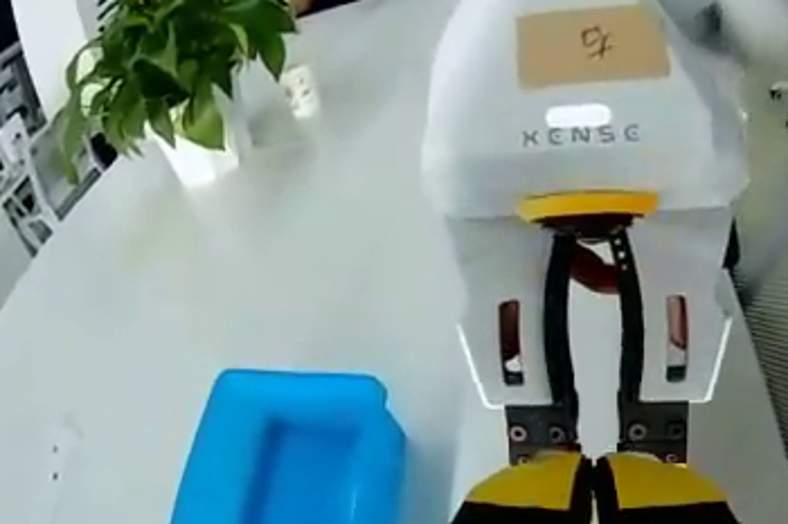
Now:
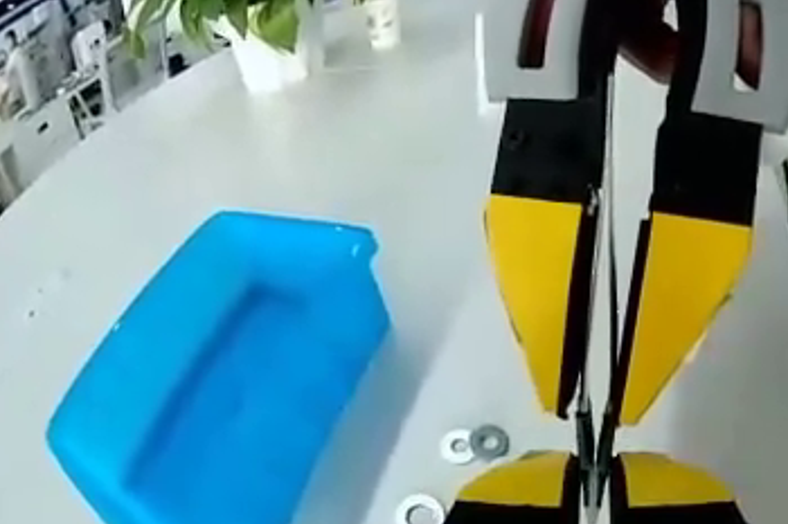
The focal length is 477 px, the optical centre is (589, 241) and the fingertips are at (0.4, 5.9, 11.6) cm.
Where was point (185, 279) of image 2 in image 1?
[218, 444]
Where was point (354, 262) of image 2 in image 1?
[369, 406]
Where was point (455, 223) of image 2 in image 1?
[433, 321]
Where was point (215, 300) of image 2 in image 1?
[248, 453]
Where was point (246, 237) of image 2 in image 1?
[260, 393]
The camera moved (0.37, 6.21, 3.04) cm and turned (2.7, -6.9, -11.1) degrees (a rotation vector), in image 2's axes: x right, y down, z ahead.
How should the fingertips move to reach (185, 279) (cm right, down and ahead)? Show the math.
Same point in image 1: (218, 444)
Lens distortion: too large to triangulate
Depth by eye ≈ 18.3 cm
Right of the camera ≈ -21.3 cm
Down from the camera ≈ 2.1 cm
From the fingertips = (right, down, depth) − fingertips = (-21.3, 2.1, 18.3) − (0.4, 5.9, 11.6) = (-21.7, -3.8, 6.7) cm
Would the fingertips close on that exact spot? no
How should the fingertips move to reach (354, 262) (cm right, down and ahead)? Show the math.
Same point in image 1: (369, 406)
Lens distortion: too large to triangulate
Depth by eye ≈ 18.4 cm
Right of the camera ≈ -9.9 cm
Down from the camera ≈ 0.9 cm
From the fingertips = (right, down, depth) − fingertips = (-9.9, 0.9, 18.4) − (0.4, 5.9, 11.6) = (-10.3, -5.0, 6.8) cm
Would the fingertips close on that exact spot? no
